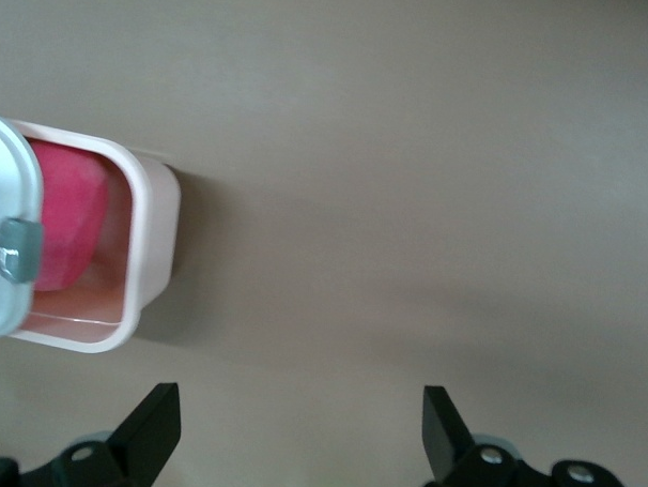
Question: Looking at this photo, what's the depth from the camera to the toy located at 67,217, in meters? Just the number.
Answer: 0.45

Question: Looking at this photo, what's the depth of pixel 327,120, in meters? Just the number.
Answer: 0.53

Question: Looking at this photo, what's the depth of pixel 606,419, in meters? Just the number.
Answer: 0.56

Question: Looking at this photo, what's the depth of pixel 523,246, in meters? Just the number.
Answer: 0.53

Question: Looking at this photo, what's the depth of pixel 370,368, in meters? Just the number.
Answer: 0.58

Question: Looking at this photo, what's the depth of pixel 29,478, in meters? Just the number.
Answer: 0.10

